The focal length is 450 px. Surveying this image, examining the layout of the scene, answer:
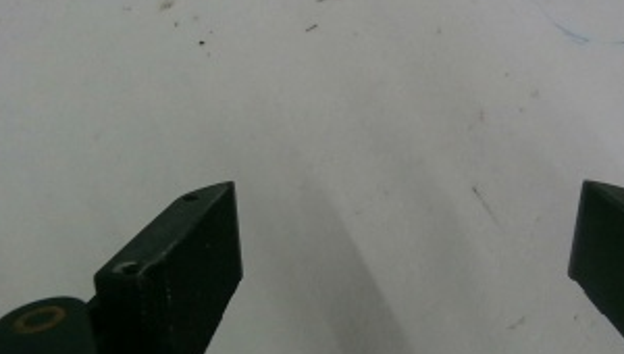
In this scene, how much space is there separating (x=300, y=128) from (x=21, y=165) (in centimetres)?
9.9

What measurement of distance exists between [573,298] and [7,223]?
191mm

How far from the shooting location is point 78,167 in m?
0.168

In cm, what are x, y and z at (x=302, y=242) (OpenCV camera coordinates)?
(-0.3, 2.2, 15.1)

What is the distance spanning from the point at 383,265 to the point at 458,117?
58 mm

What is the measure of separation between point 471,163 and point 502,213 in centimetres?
2.0

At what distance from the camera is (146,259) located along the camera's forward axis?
0.071 meters

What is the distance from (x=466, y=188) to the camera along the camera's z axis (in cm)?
14.9

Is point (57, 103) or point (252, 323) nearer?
point (252, 323)

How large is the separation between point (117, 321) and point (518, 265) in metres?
0.119

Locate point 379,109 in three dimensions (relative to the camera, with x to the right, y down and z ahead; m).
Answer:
(0.024, -0.024, 0.159)

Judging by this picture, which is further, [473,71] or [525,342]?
[473,71]

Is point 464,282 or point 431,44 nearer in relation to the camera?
point 464,282

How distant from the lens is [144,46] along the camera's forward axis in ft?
0.580

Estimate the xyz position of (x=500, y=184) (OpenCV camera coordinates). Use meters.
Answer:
(0.064, 0.002, 0.147)

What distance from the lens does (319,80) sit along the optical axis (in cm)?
16.5

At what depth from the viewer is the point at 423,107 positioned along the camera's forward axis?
0.157 m

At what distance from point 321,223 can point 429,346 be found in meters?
0.052

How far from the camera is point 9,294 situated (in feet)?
0.523

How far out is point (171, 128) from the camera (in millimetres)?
167

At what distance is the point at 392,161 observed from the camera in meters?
0.154
